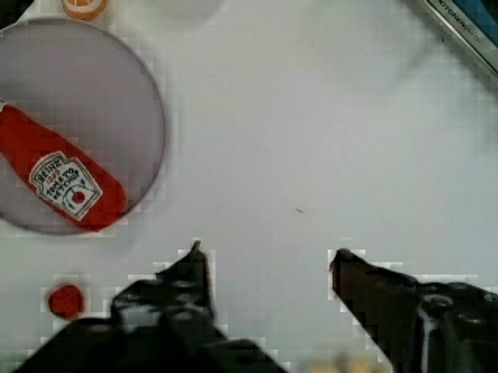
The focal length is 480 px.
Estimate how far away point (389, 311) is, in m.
0.133
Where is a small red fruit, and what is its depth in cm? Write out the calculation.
Pixel: (66, 300)
Edge pixels: (47, 301), (83, 301)
Size in the image = 83 − 47 = 36 px
Physical size ≈ 4.2 cm
Depth = focal length × physical size ÷ size in the image = 480 × 4.2 ÷ 36 = 56.0 cm
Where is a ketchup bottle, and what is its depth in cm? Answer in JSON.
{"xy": [47, 170], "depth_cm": 50.9}
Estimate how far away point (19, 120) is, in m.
0.520
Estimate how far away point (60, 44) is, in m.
0.544
